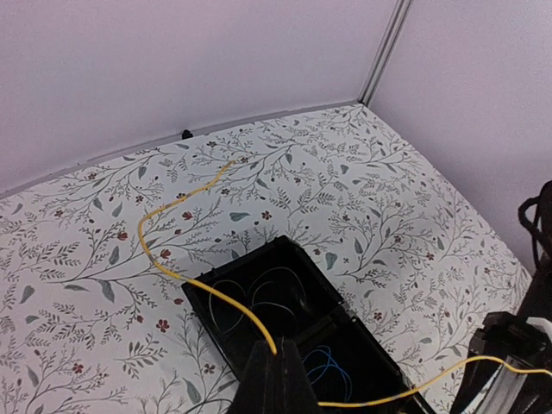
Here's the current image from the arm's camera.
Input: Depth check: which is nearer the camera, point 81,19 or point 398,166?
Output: point 81,19
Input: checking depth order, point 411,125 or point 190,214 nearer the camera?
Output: point 190,214
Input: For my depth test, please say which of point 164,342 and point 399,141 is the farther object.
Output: point 399,141
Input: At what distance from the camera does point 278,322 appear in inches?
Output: approximately 14.1 inches
